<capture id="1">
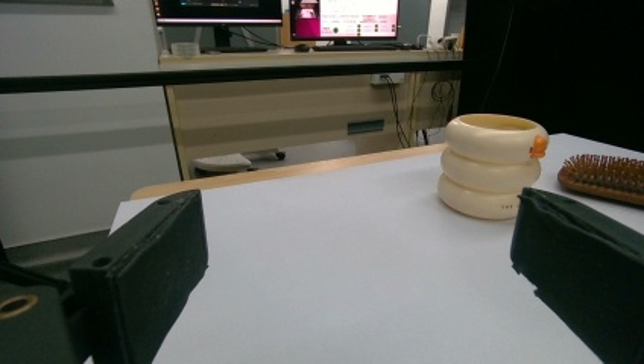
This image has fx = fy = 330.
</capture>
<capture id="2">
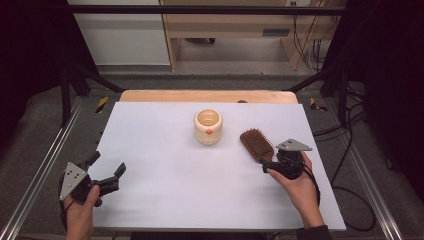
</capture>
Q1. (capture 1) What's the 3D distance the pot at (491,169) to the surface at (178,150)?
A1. 4.3 ft

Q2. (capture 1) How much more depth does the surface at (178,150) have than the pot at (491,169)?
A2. 3.5 ft

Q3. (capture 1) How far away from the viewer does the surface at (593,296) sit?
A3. 0.2 ft

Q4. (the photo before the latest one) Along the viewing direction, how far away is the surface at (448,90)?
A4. 5.8 ft

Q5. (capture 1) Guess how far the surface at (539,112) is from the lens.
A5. 4.9 ft

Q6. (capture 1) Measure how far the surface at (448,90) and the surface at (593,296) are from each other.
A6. 6.2 ft

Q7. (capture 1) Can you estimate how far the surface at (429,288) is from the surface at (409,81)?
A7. 5.1 ft

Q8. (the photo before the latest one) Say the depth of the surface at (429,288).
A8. 0.9 ft

